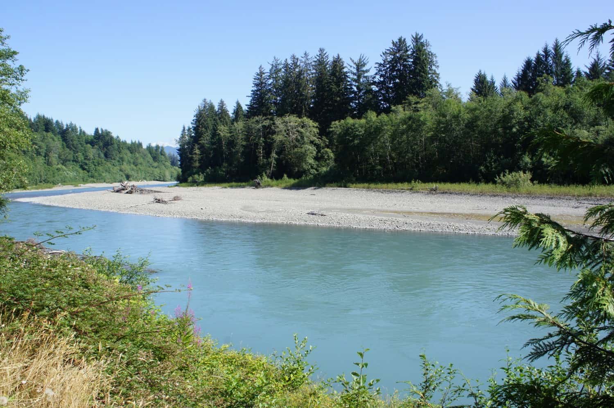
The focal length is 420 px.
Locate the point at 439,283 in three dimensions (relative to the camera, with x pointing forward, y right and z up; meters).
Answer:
(12.01, 3.77, -2.27)

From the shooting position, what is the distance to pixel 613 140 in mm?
3578

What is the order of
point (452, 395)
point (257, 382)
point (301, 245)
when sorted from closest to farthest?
point (257, 382) < point (452, 395) < point (301, 245)

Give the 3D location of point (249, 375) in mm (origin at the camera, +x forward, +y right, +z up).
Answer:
(4539, -617, -1852)

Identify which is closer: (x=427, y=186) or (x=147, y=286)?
(x=147, y=286)

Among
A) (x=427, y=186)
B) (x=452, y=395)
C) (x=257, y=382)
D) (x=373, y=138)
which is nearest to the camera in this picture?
(x=257, y=382)

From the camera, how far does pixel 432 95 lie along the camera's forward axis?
43969 millimetres

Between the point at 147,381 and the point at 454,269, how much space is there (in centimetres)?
1173

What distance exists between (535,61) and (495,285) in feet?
184

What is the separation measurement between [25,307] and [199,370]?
172 centimetres

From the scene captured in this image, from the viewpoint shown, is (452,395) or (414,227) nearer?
(452,395)

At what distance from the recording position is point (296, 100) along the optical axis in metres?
60.6

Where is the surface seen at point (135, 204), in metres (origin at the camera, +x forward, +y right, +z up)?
(34.28, -13.97, -0.07)

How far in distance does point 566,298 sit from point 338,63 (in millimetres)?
57558

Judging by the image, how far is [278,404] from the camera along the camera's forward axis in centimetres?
379

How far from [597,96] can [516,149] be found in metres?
31.5

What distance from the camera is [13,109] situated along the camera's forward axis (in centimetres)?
1471

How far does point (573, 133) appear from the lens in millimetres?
25359

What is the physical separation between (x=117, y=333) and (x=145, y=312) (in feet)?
5.71

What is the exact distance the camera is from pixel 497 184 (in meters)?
28.8

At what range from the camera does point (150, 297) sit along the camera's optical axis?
22.4ft

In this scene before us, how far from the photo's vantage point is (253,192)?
42.7 metres

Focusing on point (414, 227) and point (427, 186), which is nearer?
point (414, 227)
